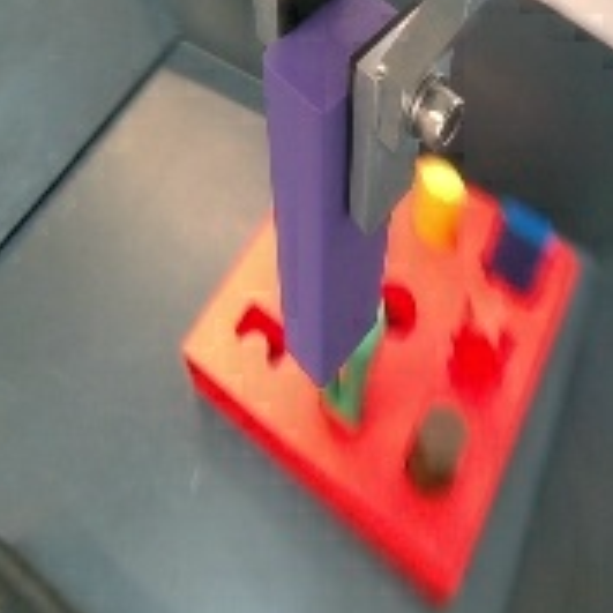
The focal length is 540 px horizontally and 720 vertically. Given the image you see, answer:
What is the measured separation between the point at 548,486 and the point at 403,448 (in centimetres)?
12.0

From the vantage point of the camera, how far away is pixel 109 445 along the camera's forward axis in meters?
0.440

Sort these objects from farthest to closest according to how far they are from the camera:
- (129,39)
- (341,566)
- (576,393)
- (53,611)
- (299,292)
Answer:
1. (129,39)
2. (576,393)
3. (341,566)
4. (53,611)
5. (299,292)

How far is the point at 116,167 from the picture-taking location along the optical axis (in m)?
0.555

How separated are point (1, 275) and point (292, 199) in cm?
45.3

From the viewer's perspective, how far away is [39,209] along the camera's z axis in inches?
21.13

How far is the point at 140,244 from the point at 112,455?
0.511 ft

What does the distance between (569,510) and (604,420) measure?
6.0 cm

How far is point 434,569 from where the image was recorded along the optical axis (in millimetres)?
351

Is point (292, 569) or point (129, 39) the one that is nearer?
point (292, 569)

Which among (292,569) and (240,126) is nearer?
(292,569)

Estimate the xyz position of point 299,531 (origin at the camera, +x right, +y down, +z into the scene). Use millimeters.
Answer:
(-5, 125, 409)

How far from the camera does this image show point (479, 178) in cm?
52.0

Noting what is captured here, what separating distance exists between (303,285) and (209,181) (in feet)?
1.280

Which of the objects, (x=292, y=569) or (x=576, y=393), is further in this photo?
(x=576, y=393)

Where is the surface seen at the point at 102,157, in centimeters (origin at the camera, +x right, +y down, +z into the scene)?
(-21.4, -11.7, 56.2)

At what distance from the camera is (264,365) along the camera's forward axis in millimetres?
407

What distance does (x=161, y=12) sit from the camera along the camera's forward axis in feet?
2.031

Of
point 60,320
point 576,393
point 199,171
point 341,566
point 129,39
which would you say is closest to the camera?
point 341,566

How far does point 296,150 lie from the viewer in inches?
5.51

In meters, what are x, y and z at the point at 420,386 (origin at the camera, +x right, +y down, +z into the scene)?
(0.084, 0.043, 0.397)

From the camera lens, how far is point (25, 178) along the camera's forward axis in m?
0.531

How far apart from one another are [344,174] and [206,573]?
12.53 inches
